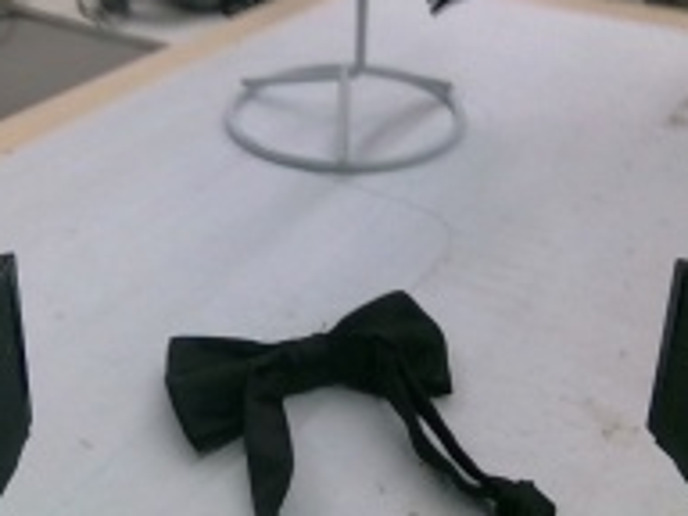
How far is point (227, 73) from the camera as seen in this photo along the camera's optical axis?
1.665ft

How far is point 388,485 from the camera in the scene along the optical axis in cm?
24.3

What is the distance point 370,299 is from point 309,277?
29mm

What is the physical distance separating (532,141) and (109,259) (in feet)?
0.776

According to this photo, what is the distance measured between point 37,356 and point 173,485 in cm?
8.4

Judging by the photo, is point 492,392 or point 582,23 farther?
point 582,23

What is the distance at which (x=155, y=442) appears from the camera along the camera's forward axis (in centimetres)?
25.3

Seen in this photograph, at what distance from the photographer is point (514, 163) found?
415 millimetres

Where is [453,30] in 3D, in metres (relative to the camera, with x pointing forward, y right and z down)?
(0.580, 0.078, -0.166)

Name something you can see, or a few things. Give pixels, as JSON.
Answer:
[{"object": "bow tie", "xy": [345, 456]}]

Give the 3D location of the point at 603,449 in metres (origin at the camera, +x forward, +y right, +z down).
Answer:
(0.259, 0.082, 0.062)

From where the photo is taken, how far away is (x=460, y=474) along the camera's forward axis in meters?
0.244

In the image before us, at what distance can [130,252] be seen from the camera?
340 mm

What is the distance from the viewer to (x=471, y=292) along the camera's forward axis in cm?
32.5

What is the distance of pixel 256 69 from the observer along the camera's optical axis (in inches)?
20.16

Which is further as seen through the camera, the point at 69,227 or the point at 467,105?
the point at 467,105

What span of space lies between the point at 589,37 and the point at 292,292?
1.181 feet

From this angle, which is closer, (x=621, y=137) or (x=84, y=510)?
(x=84, y=510)
